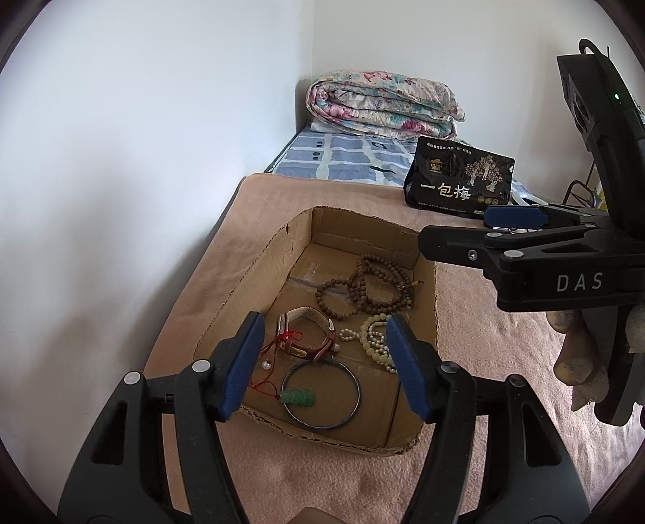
pixel [346, 121] depth value - 38.9 inches
farther item, pixel [297, 125] vs pixel [200, 287] - pixel [297, 125]
depth offset pixel [461, 192] relative to pixel [202, 67] - 7.2 inches
pixel [399, 418] depth from viewpoint - 6.7 inches
range to pixel [329, 152] - 31.7 inches
real distance pixel [200, 287] to pixel [297, 125] - 38.1 inches
